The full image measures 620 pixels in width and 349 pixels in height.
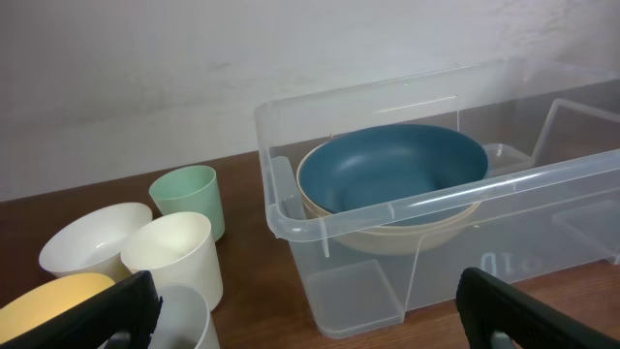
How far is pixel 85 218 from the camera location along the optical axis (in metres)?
0.403

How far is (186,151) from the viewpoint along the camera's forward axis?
0.618 meters

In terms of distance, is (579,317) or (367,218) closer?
(367,218)

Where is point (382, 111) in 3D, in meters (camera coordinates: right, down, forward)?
(0.098, -0.089, 0.436)

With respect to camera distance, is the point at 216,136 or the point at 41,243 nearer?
the point at 41,243

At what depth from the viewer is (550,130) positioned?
0.407 m

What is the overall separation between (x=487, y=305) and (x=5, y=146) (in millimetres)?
767

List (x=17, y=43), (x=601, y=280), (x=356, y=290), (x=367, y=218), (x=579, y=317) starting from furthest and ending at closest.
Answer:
1. (x=17, y=43)
2. (x=601, y=280)
3. (x=579, y=317)
4. (x=356, y=290)
5. (x=367, y=218)

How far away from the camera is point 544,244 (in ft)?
0.864

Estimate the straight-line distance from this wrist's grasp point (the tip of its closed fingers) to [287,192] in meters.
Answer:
0.145

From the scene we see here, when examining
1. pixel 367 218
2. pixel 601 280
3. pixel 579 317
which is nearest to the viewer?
pixel 367 218

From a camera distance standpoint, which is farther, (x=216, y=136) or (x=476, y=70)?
(x=216, y=136)

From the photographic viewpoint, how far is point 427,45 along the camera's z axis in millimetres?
600

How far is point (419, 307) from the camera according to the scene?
280 millimetres

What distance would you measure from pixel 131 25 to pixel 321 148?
0.382 meters

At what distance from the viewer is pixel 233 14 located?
52.3cm

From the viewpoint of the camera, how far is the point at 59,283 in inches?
11.83

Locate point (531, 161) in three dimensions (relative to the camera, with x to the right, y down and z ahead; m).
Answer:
(0.315, -0.020, 0.446)

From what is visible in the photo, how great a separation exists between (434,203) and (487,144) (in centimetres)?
36.8

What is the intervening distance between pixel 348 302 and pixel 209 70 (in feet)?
1.554

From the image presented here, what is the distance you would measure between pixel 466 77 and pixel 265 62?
0.332 metres

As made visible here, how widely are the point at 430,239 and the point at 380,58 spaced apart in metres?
0.463

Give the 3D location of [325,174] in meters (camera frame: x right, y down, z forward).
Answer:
(0.019, -0.001, 0.408)

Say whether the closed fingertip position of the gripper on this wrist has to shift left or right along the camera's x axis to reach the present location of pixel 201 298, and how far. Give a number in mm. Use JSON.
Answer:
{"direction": "left", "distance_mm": 75}

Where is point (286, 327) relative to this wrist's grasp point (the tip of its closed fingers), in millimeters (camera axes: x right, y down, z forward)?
(-22, 104, 189)

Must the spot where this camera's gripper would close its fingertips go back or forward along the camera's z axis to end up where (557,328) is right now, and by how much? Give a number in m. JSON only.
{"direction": "back", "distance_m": 0.035}

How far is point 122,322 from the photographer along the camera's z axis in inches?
3.07
